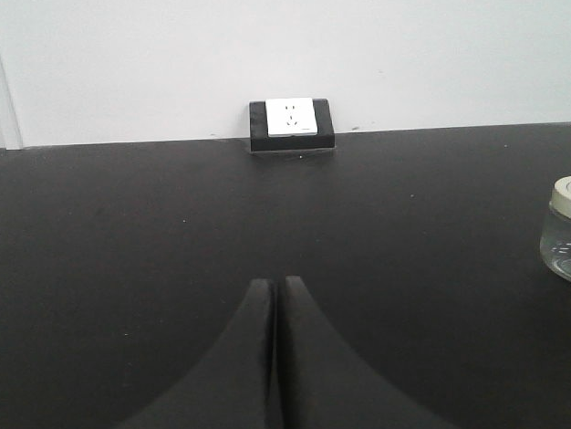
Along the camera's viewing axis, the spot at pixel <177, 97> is 812mm out.
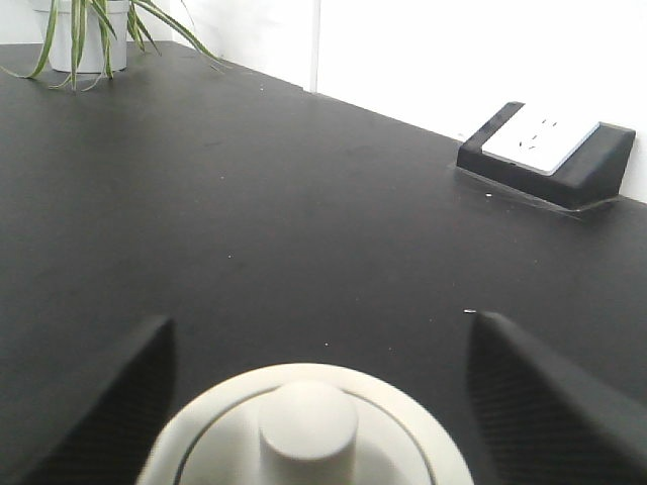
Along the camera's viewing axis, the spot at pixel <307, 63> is 934mm out.
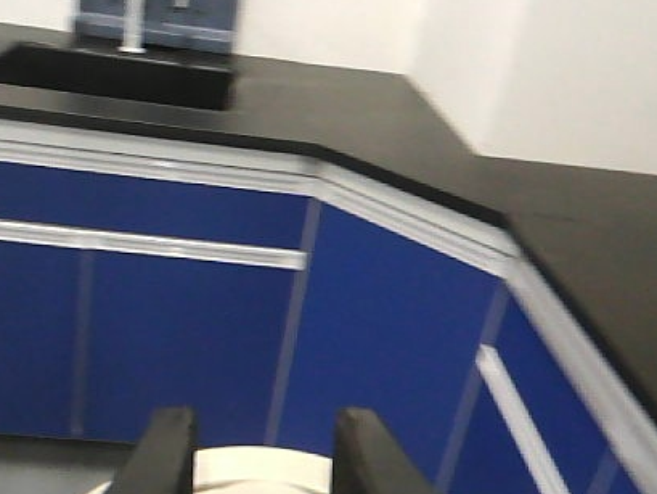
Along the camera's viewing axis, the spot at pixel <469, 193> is 1173mm out.
